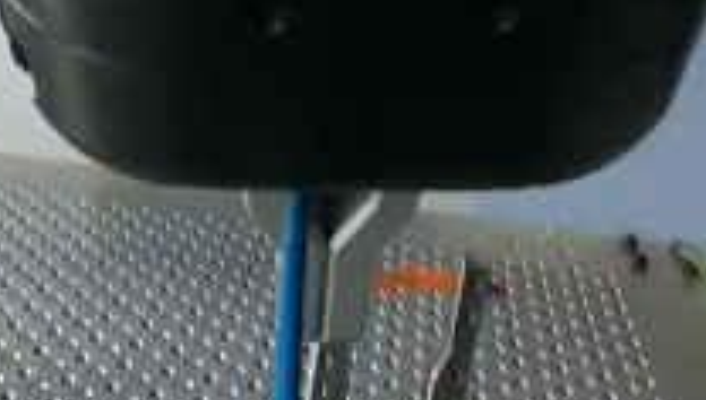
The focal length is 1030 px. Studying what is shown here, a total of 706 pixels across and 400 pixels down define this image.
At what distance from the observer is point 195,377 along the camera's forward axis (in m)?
0.453

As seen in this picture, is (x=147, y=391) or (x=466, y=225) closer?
(x=147, y=391)

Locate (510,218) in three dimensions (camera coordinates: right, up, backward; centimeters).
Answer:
(11.0, -1.4, -73.8)

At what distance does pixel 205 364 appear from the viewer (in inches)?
18.39

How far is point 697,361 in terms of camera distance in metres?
0.532

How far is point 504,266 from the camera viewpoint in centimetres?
61.3

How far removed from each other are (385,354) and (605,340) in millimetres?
122

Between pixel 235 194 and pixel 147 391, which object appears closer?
pixel 147 391

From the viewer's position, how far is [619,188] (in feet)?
2.536

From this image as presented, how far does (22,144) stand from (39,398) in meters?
0.777

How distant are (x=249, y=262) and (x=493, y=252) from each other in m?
0.153

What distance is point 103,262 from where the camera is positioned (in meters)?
0.554

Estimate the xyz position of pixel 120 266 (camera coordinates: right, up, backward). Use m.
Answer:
(-0.126, -0.036, -0.549)

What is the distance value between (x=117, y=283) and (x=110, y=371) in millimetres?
89

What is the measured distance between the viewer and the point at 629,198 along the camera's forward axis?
76.3 cm

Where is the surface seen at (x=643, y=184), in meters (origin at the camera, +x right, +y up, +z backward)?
(0.208, 0.010, -0.775)

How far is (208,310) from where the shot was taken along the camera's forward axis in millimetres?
515

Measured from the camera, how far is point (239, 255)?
58.1cm

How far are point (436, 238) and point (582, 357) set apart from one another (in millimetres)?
146

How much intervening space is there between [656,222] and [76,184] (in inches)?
15.64
